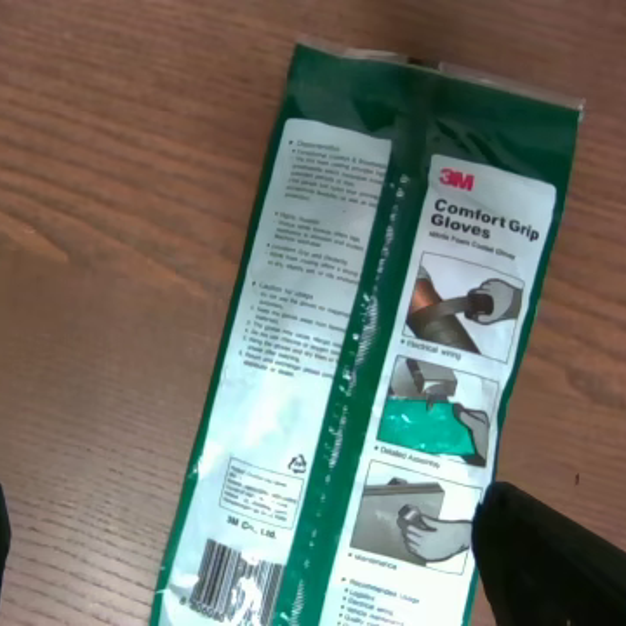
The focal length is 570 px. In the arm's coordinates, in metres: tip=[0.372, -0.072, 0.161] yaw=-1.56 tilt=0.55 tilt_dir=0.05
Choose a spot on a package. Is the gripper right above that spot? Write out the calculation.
Package: at (418, 167)
Spot straight below the gripper: (240, 423)
Error right in the picture ≈ 0.078 m
Error up in the picture ≈ 0.116 m
Picture right, in the arm's axes = (cos(yaw), sin(yaw)) = (cos(-1.56), sin(-1.56)) = (0.011, -1.000)
Picture up, in the arm's axes = (-sin(yaw), cos(yaw)) = (1.000, 0.011)
Move = error right * picture right + error up * picture up = 0.078 * (0.011, -1.000) + 0.116 * (1.000, 0.011) = (0.117, -0.077) m
Goal = tip + move = (0.372, -0.072) + (0.117, -0.077) = (0.489, -0.149) m
Length of the move = sqrt(0.117^2 + (-0.077)^2) = 0.140 m
Lined up (within 0.02 m)? 0.140 >= 0.02, so no
